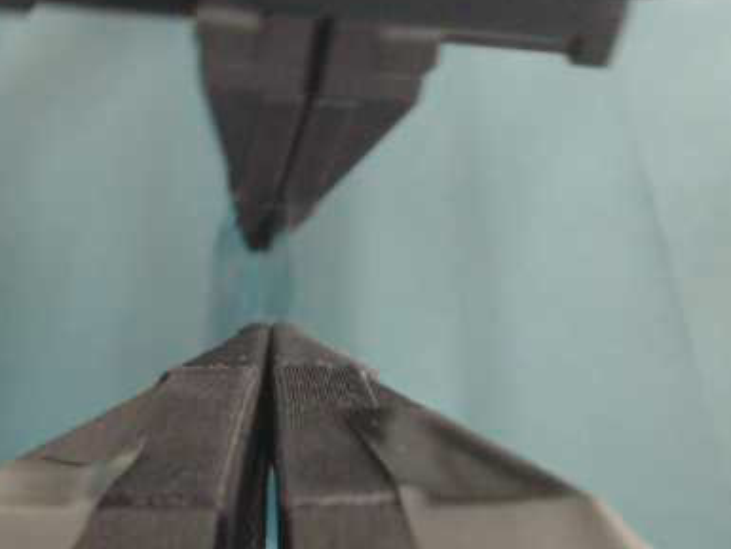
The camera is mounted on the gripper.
The z-distance from the camera to the spot at column 346, row 270 is 50.7 cm.
For the spot at column 25, row 291 versus the spot at column 583, row 111, the deeper object is the spot at column 583, row 111.
From the lens, the spot at column 720, row 234 is about 54.1 cm away.
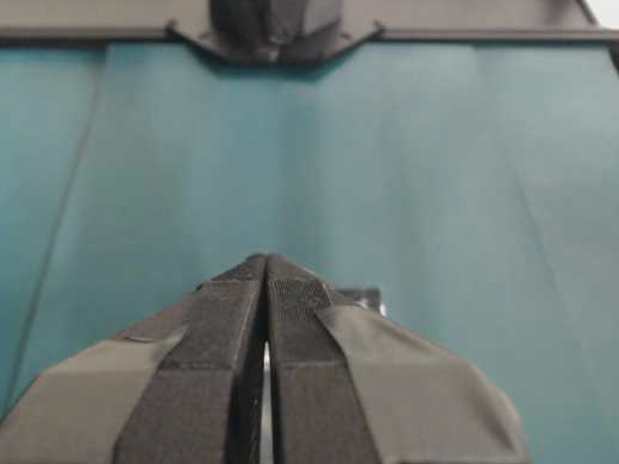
The z-distance from the camera to the spot at column 104, row 221 is 42.9 cm.
For the spot at column 364, row 144 versus the spot at column 524, row 356, the deeper object is the spot at column 364, row 144.
From the lens, the spot at column 342, row 195 is about 45.0 cm away.
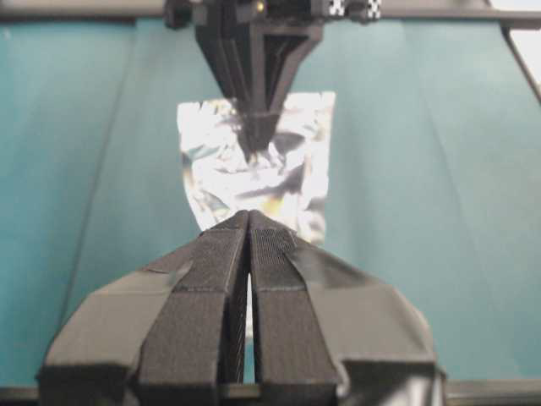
The z-distance from the camera to the spot at column 460, row 299 is 35.1 cm.
From the lens, the spot at column 373, row 255 is about 37.1 cm away.
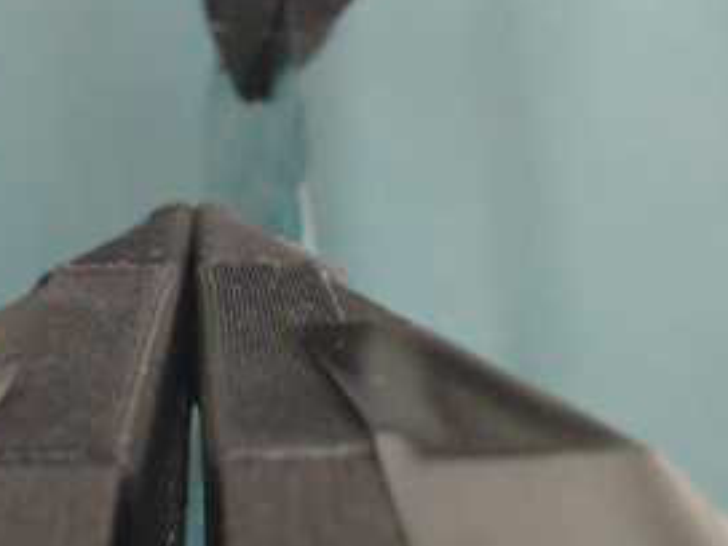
The z-distance from the camera to the spot at column 68, row 97 is 49.4 cm.
From the lens, the spot at column 694, row 346 is about 45.2 cm away.
